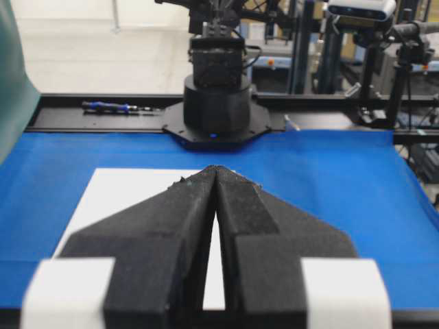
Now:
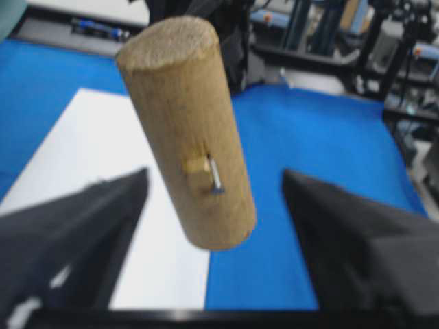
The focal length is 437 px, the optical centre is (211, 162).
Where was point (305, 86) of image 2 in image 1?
[312, 126]
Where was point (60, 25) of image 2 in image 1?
[72, 109]
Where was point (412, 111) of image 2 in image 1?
[423, 132]
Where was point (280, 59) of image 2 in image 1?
[284, 104]
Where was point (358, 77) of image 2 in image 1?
[363, 108]
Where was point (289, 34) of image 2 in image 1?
[294, 74]
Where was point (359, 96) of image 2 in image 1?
[366, 127]
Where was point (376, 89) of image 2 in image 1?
[383, 117]
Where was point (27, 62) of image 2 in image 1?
[45, 150]
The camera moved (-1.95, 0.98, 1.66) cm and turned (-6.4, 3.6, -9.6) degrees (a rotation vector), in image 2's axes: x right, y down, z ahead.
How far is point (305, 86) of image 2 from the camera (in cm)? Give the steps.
Match in image 1: (312, 126)
Lens distortion: small
With the camera's turn undone = (312, 126) rotated by (6.4, -3.6, 9.6) degrees = (293, 92)
Parallax in x = 293 - 305 = -12 px
Pixels from centre = 293 - 211 = 82 px
Depth = (focal length · move right - pixels from centre · move ahead) / parallax = (437 · (-1.95) - 82 · 1.66) / (-12) = (-852.15 - 136.12) / (-12) = -988.27 / (-12) = 82.4 cm
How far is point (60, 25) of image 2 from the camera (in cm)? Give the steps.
Match in image 1: (72, 109)
Lens distortion: small
With the camera's turn undone = (72, 109) rotated by (6.4, -3.6, 9.6) degrees = (53, 31)
Parallax in x = 53 - 60 = -7 px, too small to triangulate
Depth by eye ≈ 83.8 cm
